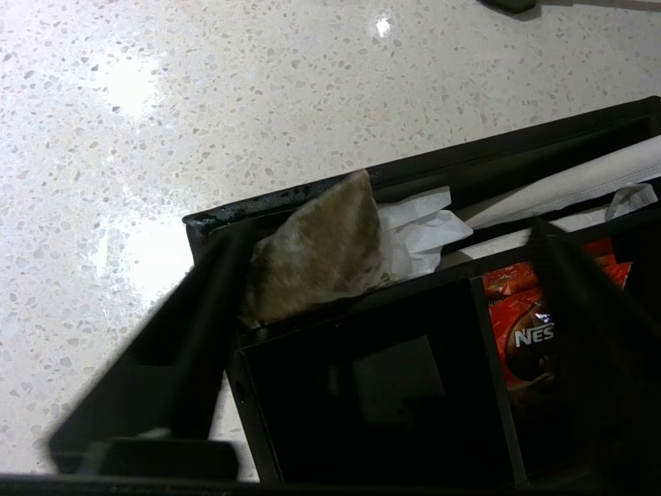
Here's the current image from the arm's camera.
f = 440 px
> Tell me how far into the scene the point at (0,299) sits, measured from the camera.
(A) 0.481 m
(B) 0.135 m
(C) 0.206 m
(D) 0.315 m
C
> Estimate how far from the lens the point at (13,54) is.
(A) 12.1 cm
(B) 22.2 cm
B
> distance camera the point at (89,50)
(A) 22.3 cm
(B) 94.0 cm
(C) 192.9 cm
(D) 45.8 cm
A
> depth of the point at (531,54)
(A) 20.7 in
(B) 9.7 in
B
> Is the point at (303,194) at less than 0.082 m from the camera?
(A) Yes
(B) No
B
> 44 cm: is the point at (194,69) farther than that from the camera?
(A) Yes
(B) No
B
